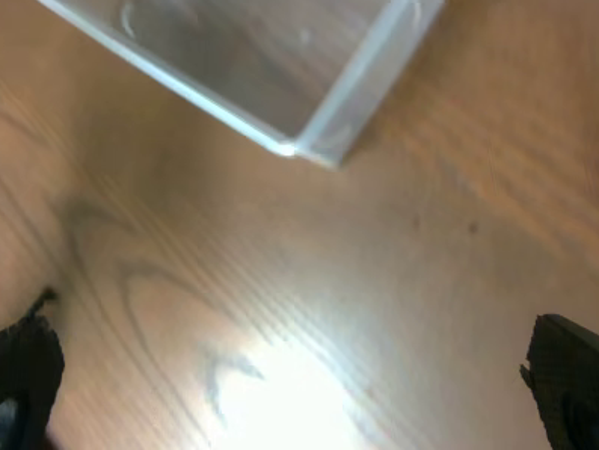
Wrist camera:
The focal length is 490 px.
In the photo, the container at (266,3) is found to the left of the gripper.
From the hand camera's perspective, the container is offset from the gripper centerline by 3.0 cm up.
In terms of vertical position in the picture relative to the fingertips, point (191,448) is further down.
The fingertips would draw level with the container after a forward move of 38.3 cm.
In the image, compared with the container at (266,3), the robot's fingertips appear lower.
